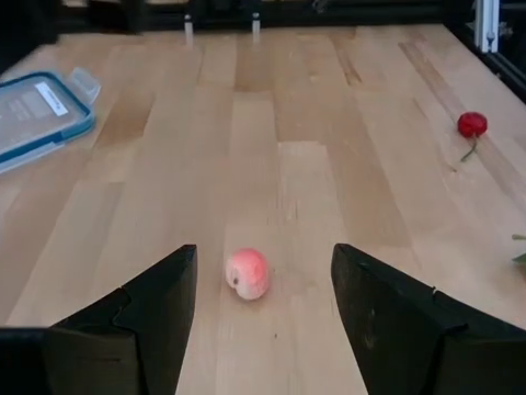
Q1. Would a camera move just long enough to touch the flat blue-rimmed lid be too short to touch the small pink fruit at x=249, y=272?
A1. no

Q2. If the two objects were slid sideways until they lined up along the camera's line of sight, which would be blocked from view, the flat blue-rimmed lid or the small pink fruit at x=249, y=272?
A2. the flat blue-rimmed lid

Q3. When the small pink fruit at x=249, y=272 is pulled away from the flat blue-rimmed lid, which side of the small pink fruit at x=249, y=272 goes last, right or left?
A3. left

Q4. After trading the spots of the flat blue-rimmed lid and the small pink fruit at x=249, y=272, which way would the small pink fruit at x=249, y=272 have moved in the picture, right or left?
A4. left

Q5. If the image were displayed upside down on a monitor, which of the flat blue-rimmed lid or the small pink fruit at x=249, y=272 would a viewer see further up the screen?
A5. the small pink fruit

